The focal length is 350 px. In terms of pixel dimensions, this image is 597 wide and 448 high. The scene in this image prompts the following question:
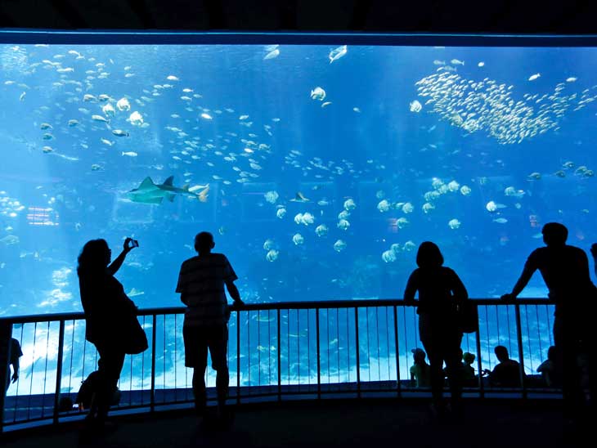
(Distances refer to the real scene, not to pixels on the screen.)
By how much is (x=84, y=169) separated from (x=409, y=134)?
176 feet

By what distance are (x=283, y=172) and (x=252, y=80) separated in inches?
745

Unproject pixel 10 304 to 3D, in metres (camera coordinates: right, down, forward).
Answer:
(-39.48, 11.03, 48.59)

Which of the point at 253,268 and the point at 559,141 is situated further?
the point at 559,141

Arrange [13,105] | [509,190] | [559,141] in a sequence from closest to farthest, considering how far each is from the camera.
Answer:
1. [509,190]
2. [13,105]
3. [559,141]

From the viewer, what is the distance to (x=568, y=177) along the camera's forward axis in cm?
5522

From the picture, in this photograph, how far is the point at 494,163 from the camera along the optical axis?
60.3 m

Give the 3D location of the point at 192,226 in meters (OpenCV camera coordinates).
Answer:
(-17.20, 0.46, 57.62)

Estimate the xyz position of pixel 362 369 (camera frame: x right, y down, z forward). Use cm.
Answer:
(467, 1055, 2580)

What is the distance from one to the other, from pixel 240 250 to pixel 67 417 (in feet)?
170

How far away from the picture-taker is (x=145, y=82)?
48.9 metres

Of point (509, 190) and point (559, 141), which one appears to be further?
point (559, 141)

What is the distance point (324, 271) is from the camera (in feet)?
146

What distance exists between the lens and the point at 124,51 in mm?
41594

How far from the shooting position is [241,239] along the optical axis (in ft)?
185

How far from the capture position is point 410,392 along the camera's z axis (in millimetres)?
3906

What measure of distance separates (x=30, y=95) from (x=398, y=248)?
5776cm

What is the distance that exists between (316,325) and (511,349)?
1271 inches

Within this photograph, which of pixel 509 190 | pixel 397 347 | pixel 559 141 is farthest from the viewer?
pixel 559 141

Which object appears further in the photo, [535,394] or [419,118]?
[419,118]

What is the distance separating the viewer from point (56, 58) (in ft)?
166

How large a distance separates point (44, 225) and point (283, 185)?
43.6 metres

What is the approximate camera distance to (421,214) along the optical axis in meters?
56.0
